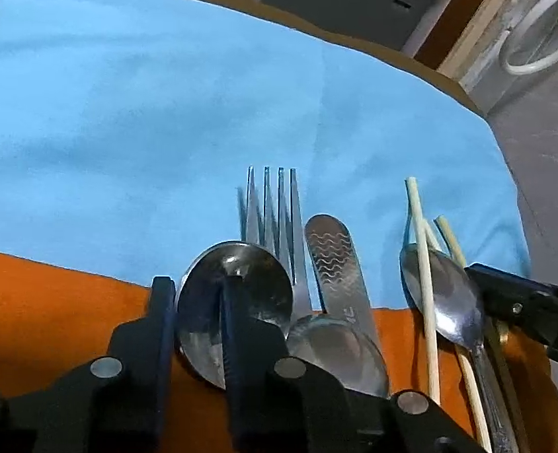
### What's the camera's distance to the spot at 242,426?
[1] 10.9 centimetres [2] 4.3 centimetres [3] 6.9 centimetres
3

### Answer this for the image: the spot at 309,219 closer to the camera than the spot at 59,212?
[1] Yes [2] No
2

### Let me know the depth of the spot at 194,354.
[1] 24.5 centimetres [2] 5.1 centimetres [3] 11.1 centimetres
3

### Estimate the distance from the camera to the spot at 183,389.
[1] 25.1 centimetres [2] 16.7 centimetres [3] 11.1 centimetres [4] 37.7 centimetres
3

### I wonder if the spot at 143,199 is further away from the camera than the spot at 67,394.
[1] No [2] Yes
2

### Please determine how far apart the spot at 67,394 and the spot at 309,219 are.
[1] 4.4 centimetres [2] 19.7 centimetres [3] 11.9 centimetres [4] 7.2 centimetres
3

